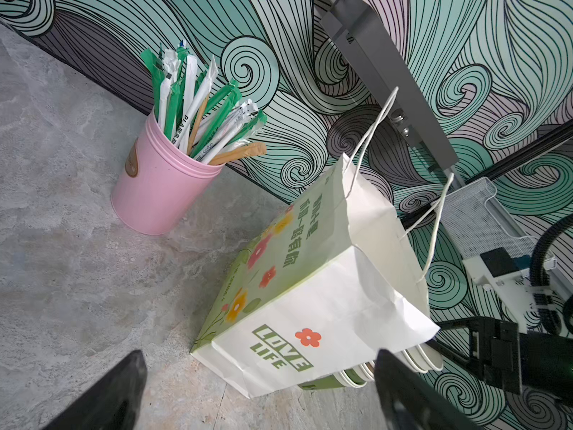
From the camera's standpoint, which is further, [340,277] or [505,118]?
[505,118]

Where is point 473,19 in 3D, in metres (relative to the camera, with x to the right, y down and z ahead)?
(0.366, -0.362, 0.528)

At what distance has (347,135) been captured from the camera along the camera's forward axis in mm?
678

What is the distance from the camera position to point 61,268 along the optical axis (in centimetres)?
24.5

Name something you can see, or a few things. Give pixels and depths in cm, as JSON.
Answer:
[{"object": "bag", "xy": [323, 309], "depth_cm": 22.2}]

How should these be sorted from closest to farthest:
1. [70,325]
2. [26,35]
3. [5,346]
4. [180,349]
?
1. [5,346]
2. [70,325]
3. [180,349]
4. [26,35]

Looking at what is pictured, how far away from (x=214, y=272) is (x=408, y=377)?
365mm

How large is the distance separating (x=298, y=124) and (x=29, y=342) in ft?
1.971

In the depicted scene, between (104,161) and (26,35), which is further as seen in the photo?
(26,35)

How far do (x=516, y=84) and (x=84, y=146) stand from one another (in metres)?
0.928

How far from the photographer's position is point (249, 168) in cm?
68.1

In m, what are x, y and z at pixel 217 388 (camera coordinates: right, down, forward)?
(-0.093, 0.217, 0.309)

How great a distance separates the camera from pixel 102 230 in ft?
0.979

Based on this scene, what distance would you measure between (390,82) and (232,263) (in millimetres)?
398

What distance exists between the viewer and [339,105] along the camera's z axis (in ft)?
2.020

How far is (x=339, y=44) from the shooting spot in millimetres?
379

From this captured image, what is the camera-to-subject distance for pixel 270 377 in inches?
11.39

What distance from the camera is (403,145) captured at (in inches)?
28.78
